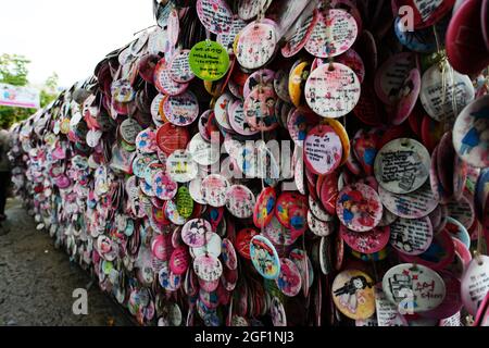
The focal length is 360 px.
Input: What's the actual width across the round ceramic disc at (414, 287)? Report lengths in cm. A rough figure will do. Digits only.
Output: 9
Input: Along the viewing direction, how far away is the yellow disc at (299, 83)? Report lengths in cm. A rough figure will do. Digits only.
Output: 59
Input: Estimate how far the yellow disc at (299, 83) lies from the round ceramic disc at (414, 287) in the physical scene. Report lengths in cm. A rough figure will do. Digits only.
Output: 35
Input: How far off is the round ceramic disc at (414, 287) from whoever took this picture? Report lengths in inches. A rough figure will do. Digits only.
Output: 21
